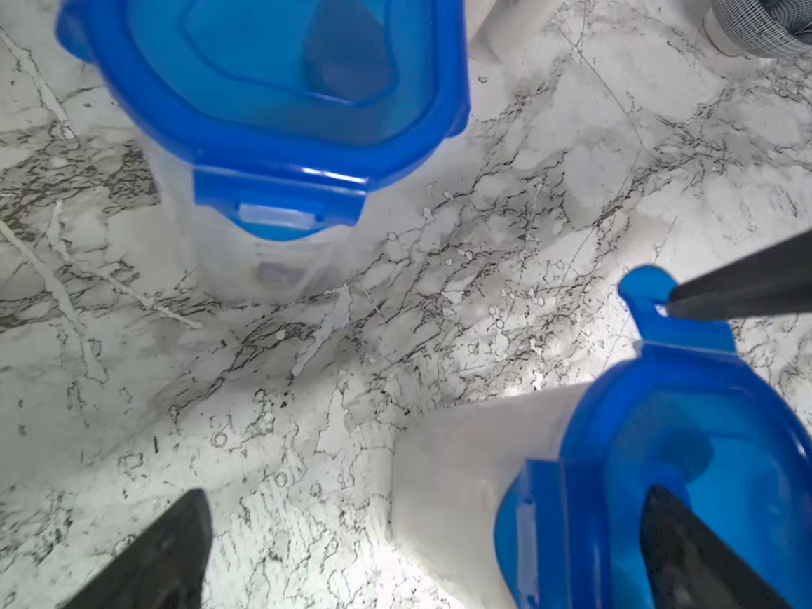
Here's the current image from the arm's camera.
Operator: Estimate how far the blue clip lid at x=261, y=12 sits to the left or right of the gripper tips. Use a full sentence.
Robot: Seen from the wrist camera, the blue clip lid at x=261, y=12 is offset from the fingertips by 3.2 centimetres to the left.
Operator: I want to know how far the blue clip lid at x=261, y=12 is from the camera. Use a full sentence.
Robot: The depth of the blue clip lid at x=261, y=12 is 9.8 centimetres.
Operator: In the picture from the camera on the wrist, what's the up/down difference between the blue clip lid at x=261, y=12 and the gripper's direction line? Use a full sentence.
Robot: The TCP, moving up or down in the tool frame to center on the blue clip lid at x=261, y=12, needs to go 8.4 centimetres up.
